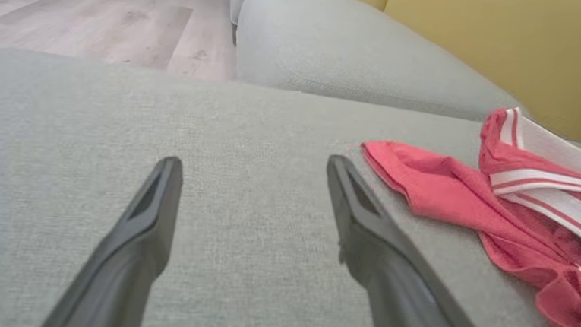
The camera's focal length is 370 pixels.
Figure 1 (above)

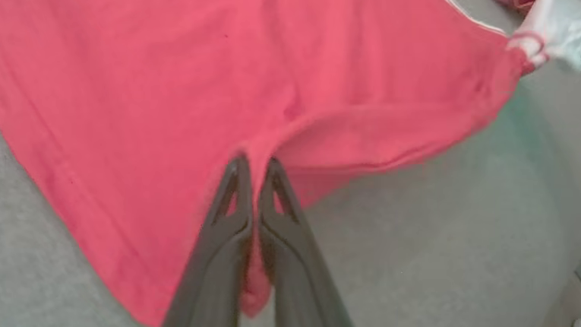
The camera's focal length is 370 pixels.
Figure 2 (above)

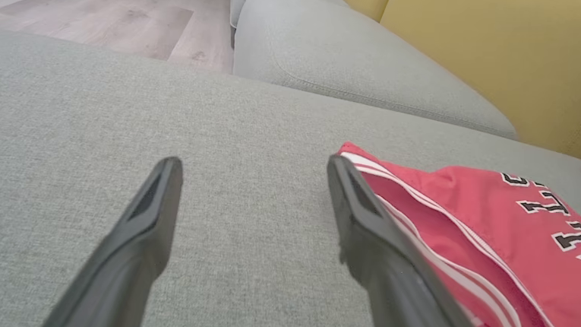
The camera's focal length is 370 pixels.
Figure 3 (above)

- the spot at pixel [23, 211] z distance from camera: 18.7 centimeters.
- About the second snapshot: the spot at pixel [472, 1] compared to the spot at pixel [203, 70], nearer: The spot at pixel [203, 70].
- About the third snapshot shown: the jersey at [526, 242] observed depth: 26.0 centimeters.
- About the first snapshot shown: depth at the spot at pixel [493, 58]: 97.8 centimeters.
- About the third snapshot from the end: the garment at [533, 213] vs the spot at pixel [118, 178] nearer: The spot at pixel [118, 178].
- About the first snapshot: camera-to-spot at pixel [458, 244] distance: 26.8 centimeters.
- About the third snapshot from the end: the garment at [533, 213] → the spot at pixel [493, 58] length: 82.3 centimeters.
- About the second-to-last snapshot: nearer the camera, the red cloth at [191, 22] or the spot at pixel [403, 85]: The red cloth at [191, 22].
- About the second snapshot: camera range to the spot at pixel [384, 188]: 23.2 centimeters.
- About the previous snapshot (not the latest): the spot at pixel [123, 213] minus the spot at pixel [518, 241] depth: -14.4 centimeters.
